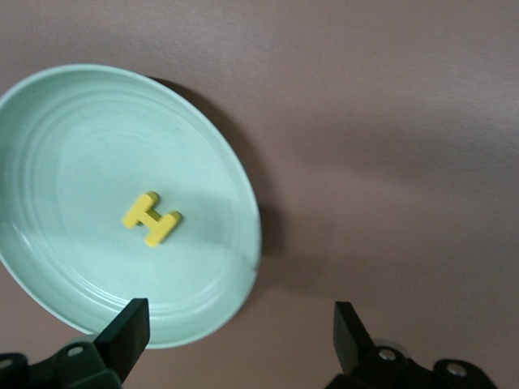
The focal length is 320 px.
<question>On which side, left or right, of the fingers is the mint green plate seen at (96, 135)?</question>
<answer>left</answer>
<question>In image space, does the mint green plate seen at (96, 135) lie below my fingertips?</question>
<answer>no</answer>
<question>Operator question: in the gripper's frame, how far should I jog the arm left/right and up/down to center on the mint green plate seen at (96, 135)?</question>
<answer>left: 4.0 in and up: 3.9 in</answer>
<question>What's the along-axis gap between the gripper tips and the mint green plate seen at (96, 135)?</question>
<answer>approximately 2.2 in</answer>
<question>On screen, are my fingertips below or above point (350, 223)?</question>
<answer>below</answer>
